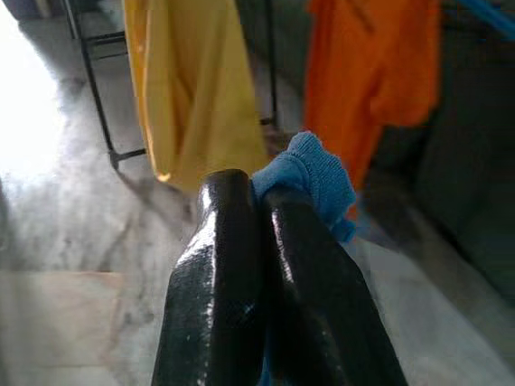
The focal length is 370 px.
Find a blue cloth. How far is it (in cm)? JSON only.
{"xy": [310, 174], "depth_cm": 9.0}
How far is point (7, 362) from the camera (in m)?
0.754
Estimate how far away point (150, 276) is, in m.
0.863
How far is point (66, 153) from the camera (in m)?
1.139
